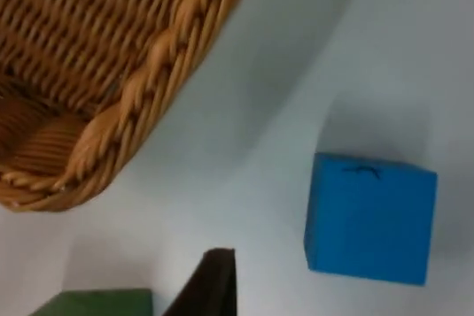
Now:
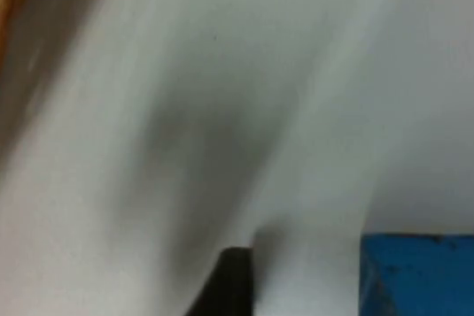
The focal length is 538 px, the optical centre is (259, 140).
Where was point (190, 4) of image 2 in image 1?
[253, 42]
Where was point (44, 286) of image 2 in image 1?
[170, 159]
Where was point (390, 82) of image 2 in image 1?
[334, 85]
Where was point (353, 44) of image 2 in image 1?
[320, 67]
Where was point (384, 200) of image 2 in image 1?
[327, 136]
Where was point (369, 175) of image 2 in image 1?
[321, 124]
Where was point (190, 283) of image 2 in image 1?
[236, 166]
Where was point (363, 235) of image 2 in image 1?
[316, 151]
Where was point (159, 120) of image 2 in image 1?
[233, 90]
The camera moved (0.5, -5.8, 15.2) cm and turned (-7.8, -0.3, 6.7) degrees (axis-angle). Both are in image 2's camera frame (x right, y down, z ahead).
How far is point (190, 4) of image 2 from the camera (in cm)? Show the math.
Match in image 1: (253, 42)
Lens distortion: small
With the camera's turn undone = (253, 42) rotated by (7.8, 0.3, -6.7) degrees = (239, -35)
Shift in x = 239 - 190 = 49 px
Pixels from centre = 239 - 259 = -20 px
Depth = (focal length · move right - pixels from centre · move ahead) / shift = (538 · 0.5 - (-20) · 15.2) / 49 = (269 - (-304)) / 49 = 573 / 49 = 11.7 cm
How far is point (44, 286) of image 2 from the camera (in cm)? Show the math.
Match in image 1: (170, 159)
Lens distortion: small
With the camera's turn undone = (170, 159) rotated by (7.8, 0.3, -6.7) degrees = (171, 96)
Shift in y = 96 - 286 = -190 px
Pixels from centre = 96 - 140 = -44 px
Depth = (focal length · move down - pixels from centre · move ahead) / shift = (538 · (-5.8) - (-44) · 15.2) / (-190) = (-3120.4 - (-668.8)) / (-190) = -2451.6 / (-190) = 12.9 cm
